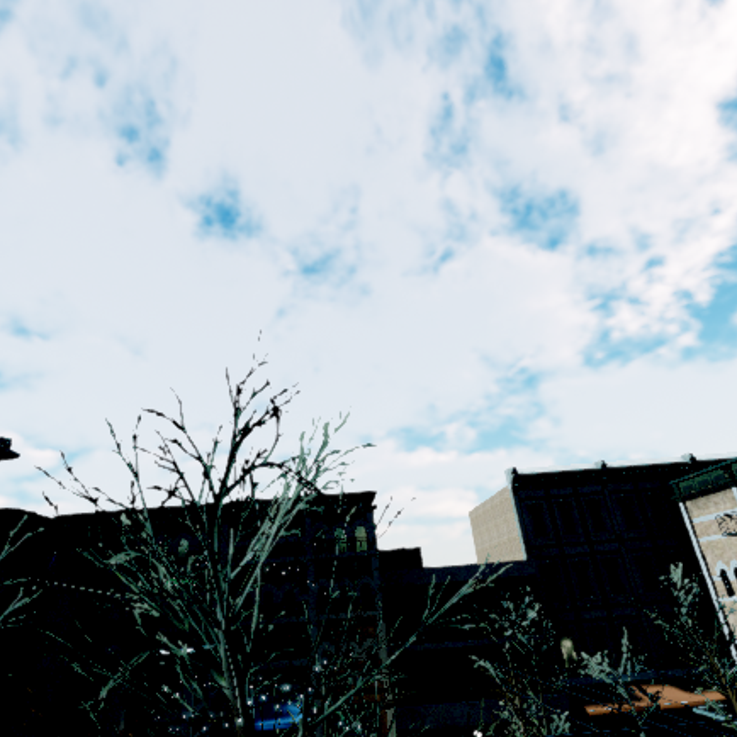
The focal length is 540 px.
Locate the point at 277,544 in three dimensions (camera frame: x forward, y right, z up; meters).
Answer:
(26.45, -4.48, -8.22)

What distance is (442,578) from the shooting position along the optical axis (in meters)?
28.5

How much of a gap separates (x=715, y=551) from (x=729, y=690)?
23.9 ft

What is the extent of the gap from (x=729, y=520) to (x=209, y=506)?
2354 centimetres

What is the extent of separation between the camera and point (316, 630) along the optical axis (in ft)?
82.3

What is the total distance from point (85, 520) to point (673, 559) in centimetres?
3017

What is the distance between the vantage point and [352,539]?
87.8ft

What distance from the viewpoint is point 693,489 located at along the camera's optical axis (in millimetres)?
27722

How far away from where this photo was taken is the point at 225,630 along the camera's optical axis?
5629 mm

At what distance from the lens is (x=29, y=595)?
998 cm

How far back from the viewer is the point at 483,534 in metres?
41.6

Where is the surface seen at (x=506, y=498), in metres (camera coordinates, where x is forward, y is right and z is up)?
(35.43, 8.38, -7.87)

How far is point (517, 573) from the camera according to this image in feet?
94.6

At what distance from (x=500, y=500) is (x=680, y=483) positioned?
36.2ft

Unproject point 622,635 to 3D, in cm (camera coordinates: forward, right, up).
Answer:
(2935, 1240, -1308)

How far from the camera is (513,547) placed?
115 feet
